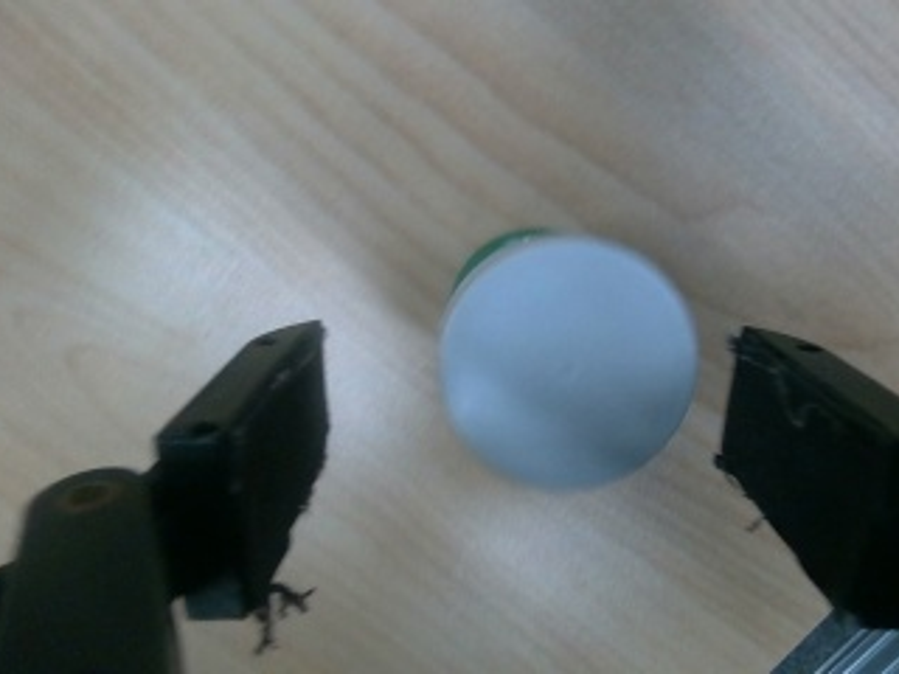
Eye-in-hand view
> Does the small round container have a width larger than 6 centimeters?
Nope.
